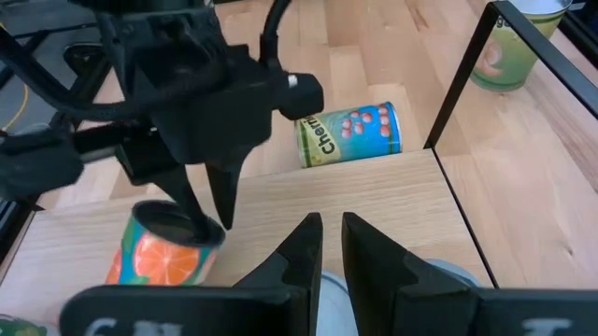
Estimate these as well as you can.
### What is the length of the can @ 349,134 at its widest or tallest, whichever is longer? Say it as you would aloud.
ninety-seven millimetres

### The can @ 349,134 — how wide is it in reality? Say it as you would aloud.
fifty millimetres

